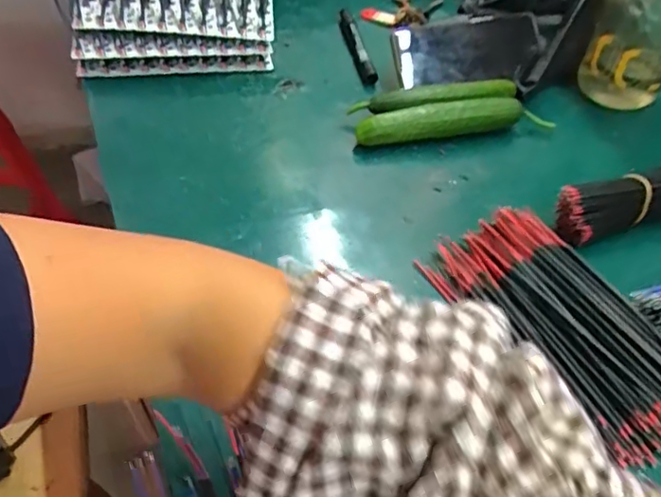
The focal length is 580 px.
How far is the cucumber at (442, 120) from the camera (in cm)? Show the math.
Edges: (356, 145), (553, 123)
Physical span parallel to the image plane ≈ 19.5 cm
Span in pixels = sqrt((553 - 356)^2 + (145 - 123)^2) = 198 px
Depth = focal length * physical span / span in pixels = 580 * 19.5 / 198 = 57.1 cm
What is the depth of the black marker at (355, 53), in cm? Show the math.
Edges: (339, 11), (373, 88)
Physical span parallel to the image plane ≈ 9.5 cm
Span in pixels = sqrt((373 - 339)^2 + (88 - 11)^2) = 84 px
Depth = focal length * physical span / span in pixels = 580 * 9.5 / 84 = 65.6 cm
